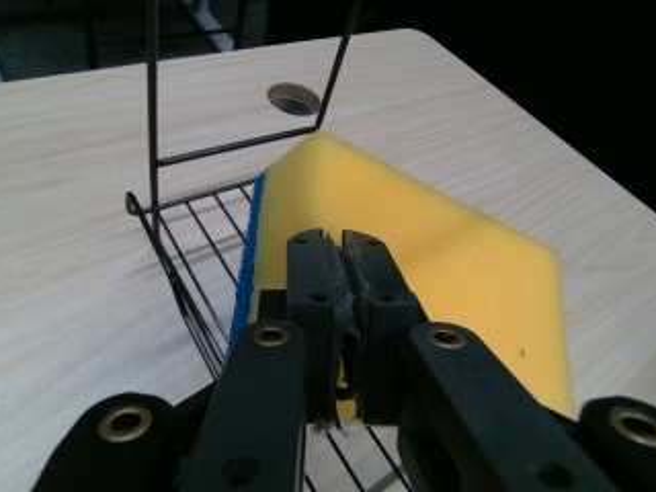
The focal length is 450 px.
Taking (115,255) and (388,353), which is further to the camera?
(115,255)

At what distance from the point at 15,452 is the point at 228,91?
0.307 m

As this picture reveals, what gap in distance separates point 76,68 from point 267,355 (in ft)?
4.952

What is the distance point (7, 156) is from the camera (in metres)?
0.274

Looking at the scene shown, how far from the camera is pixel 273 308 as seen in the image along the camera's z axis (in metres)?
0.090

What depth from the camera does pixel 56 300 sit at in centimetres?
22.7

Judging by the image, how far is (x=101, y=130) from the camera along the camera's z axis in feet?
1.024

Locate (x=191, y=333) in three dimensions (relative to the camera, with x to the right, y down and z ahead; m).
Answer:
(-0.075, 0.048, 0.237)

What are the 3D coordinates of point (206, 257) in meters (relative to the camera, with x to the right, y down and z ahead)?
(-0.076, 0.007, 0.271)

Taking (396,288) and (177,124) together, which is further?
(177,124)

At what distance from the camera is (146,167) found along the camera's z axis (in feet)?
0.993

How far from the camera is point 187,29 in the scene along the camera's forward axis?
1.469 metres

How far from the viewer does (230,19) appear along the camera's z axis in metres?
1.542

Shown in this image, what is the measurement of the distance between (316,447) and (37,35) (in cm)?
159.7

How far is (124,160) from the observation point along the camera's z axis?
0.984 feet

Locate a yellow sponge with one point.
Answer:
(466, 255)

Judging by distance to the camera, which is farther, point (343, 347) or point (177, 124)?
point (177, 124)

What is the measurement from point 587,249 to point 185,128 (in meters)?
0.341
